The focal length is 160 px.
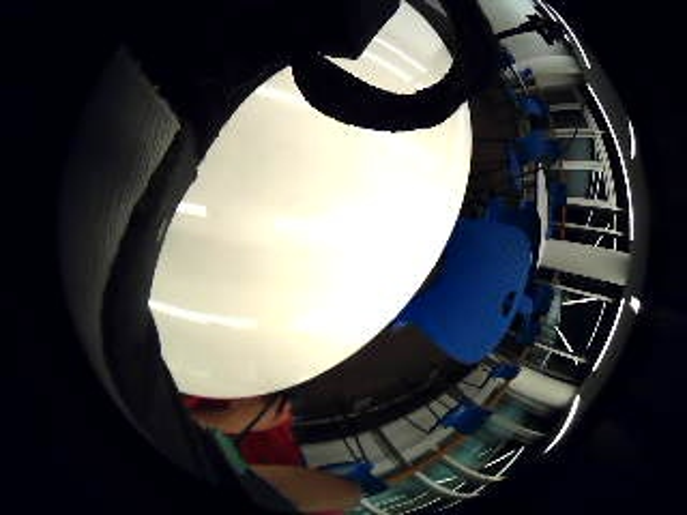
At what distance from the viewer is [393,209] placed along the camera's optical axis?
7.07 inches

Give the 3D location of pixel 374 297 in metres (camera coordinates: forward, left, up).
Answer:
(0.190, -0.031, -0.060)

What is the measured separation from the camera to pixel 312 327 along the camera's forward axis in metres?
0.165

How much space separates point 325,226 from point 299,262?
0.042 m

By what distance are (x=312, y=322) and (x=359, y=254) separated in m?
0.091

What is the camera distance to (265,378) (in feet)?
0.484

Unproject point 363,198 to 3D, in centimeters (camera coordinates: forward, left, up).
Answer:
(16.3, -1.5, 5.1)

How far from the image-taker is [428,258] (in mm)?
220

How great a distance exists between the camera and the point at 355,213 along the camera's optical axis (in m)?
0.163

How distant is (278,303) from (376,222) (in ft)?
0.436

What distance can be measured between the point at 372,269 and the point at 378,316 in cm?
7.0

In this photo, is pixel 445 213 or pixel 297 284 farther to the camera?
pixel 445 213

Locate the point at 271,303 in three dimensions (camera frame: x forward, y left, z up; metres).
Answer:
(0.143, 0.075, -0.055)

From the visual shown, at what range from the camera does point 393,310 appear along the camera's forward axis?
0.693 ft

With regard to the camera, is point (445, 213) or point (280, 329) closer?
point (280, 329)

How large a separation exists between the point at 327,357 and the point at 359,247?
0.147 metres

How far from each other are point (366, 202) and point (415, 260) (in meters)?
0.105

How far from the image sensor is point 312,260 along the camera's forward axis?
0.153 m

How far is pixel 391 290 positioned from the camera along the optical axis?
0.655ft

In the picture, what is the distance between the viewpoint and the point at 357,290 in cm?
17.8
